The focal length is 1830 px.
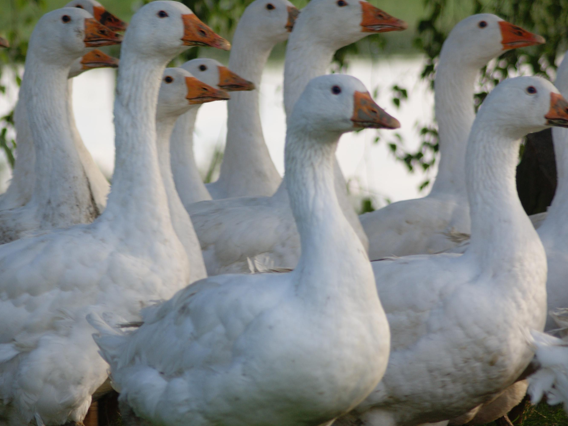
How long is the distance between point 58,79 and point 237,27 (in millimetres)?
3252

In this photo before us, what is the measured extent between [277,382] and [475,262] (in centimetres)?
205

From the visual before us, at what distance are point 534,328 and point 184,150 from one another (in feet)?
21.2

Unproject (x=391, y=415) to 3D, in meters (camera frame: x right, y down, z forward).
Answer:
(0.50, 0.94, 8.51)

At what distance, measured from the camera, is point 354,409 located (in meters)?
8.38

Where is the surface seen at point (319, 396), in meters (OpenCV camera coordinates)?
(0.13, 0.67, 6.64)

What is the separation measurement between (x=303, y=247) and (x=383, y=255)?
511 cm

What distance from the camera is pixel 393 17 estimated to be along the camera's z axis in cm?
1254

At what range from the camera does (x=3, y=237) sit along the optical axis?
1059cm

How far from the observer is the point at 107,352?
801cm

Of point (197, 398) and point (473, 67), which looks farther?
point (473, 67)

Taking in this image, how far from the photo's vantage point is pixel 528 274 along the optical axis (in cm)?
820

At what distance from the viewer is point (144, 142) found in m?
9.39

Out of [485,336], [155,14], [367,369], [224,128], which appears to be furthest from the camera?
[224,128]

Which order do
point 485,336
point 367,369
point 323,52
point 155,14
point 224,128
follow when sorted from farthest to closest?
point 224,128
point 323,52
point 155,14
point 485,336
point 367,369

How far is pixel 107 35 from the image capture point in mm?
11134

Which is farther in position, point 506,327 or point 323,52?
point 323,52

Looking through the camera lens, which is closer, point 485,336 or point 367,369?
point 367,369

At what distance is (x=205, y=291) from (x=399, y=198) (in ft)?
58.6

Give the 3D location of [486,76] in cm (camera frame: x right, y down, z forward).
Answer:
(185, -125, 1681)

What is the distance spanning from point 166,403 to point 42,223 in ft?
11.4

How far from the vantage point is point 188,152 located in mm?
14493

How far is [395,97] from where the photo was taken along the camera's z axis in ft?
56.7
